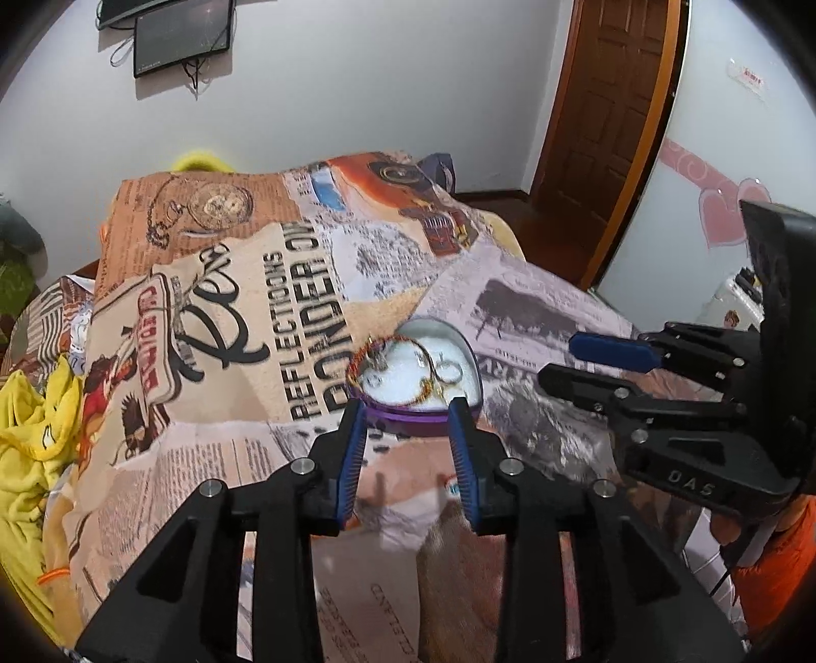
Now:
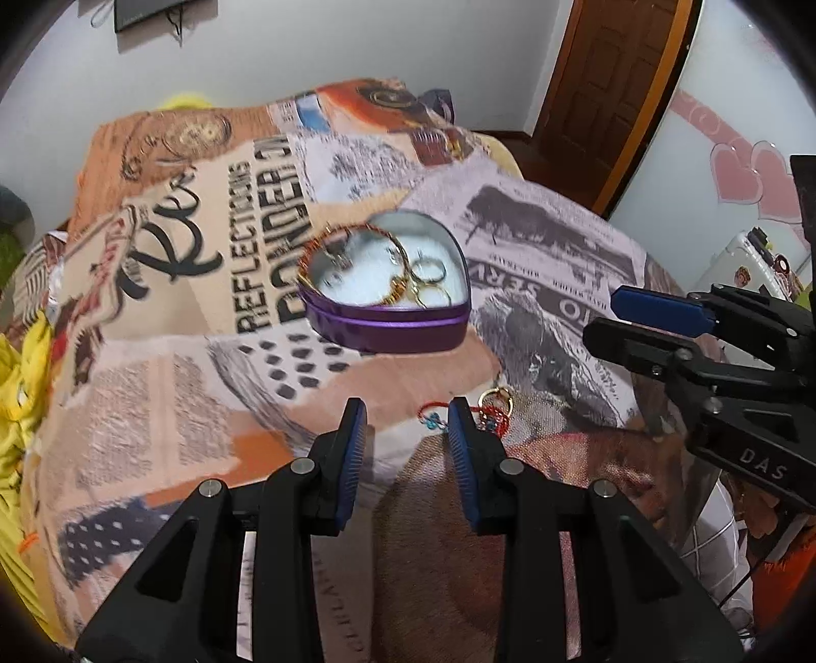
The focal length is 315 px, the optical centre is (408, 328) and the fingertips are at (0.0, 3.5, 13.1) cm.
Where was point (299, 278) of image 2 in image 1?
[349, 380]
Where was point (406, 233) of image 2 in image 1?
[429, 337]
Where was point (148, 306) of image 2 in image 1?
[208, 391]
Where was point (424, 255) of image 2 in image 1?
[445, 358]
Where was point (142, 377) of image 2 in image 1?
[217, 456]
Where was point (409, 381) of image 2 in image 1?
[436, 458]
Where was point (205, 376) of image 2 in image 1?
[273, 457]
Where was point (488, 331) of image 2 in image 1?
[496, 417]
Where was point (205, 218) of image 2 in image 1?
[247, 307]
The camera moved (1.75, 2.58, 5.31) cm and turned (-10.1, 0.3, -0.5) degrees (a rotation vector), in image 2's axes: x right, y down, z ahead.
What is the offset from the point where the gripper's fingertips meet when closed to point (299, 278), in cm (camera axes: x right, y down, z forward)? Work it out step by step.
Match in image 1: (349, 380)
Lens distortion: too large to triangulate
Estimated depth ≈ 16.0 cm
Right of the camera ≈ -5.9 cm
Down from the camera ≈ -2.7 cm
From the fingertips = (right, down, depth) - fingertips = (-5.9, -2.7, 16.0) - (0.0, 3.5, 13.1) = (-5.9, -6.2, 2.9) cm
Between the fingers? no
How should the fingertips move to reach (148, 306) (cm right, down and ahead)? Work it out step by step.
Match in image 1: (208, 391)
Lens distortion: too large to triangulate
Estimated depth ≈ 15.9 cm
Right of the camera ≈ -17.7 cm
Down from the camera ≈ -1.5 cm
From the fingertips = (right, down, depth) - fingertips = (-17.7, -1.5, 15.9) - (0.0, 3.5, 13.1) = (-17.7, -5.0, 2.8) cm
Between the fingers? no
